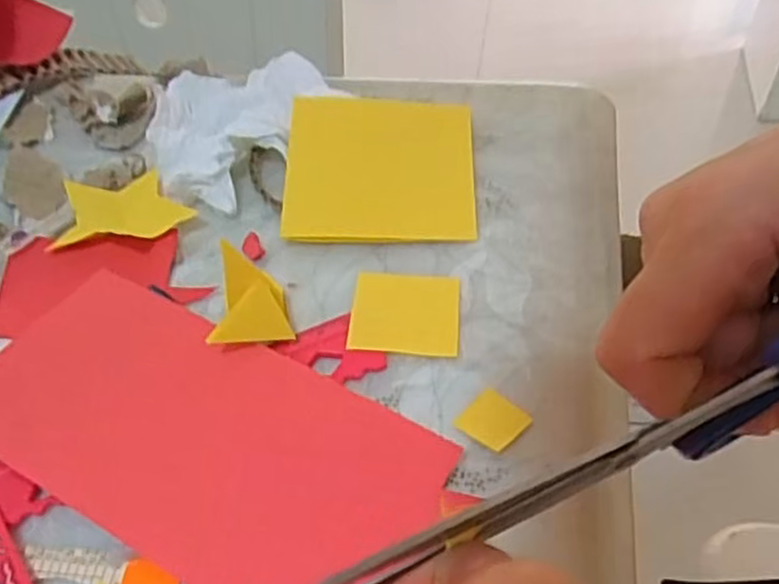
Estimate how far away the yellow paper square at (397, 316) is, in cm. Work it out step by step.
Endpoints: (350, 315), (460, 315)
Physical size ≈ 4.3 cm
Size in the image = 460 - 350 = 110 px
Focal length ≈ 740 px
Distance from the camera = focal length · physical size / size in the image = 740 · 4.3 / 110 = 28.9 cm
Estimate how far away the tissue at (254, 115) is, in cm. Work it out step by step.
Endpoints: (293, 52), (166, 192)
Physical size ≈ 9.3 cm
Size in the image = √((293 - 166)² + (192 - 52)²) = 189 px
Distance from the camera = focal length · physical size / size in the image = 740 · 9.3 / 189 = 36.4 cm
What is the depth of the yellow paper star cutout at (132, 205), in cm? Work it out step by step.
Endpoints: (66, 229), (195, 215)
Physical size ≈ 5.8 cm
Size in the image = √((195 - 66)² + (229 - 215)²) = 130 px
Distance from the camera = focal length · physical size / size in the image = 740 · 5.8 / 130 = 33.0 cm
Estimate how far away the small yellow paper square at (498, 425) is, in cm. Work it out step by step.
Endpoints: (469, 404), (517, 440)
Physical size ≈ 2.1 cm
Size in the image = √((517 - 469)² + (440 - 404)²) = 60 px
Distance from the camera = focal length · physical size / size in the image = 740 · 2.1 / 60 = 25.9 cm
